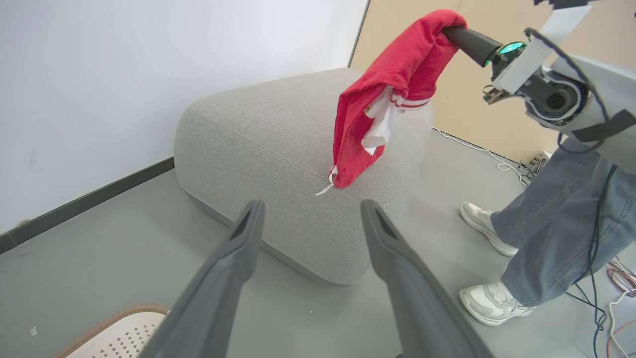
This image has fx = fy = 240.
From the lens, the point at column 579, row 300 is about 82.3cm away.
From the lens, the point at column 46, row 207 is about 55.0cm away.
From the lens, the point at column 546, row 175 is about 74.1cm away.
